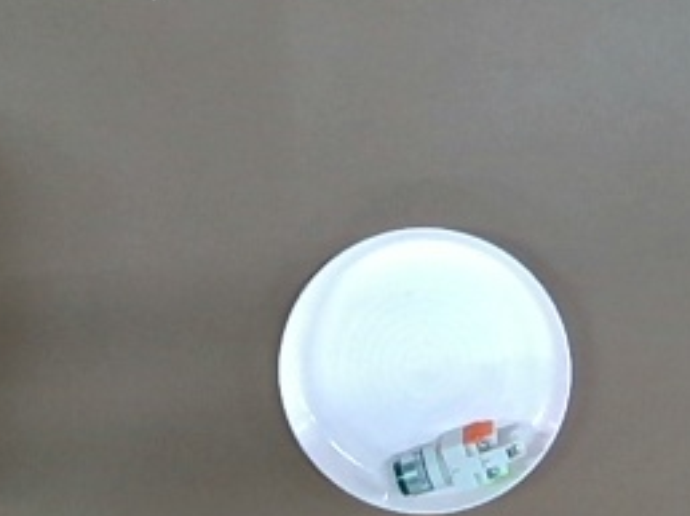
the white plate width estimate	185 mm
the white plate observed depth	665 mm
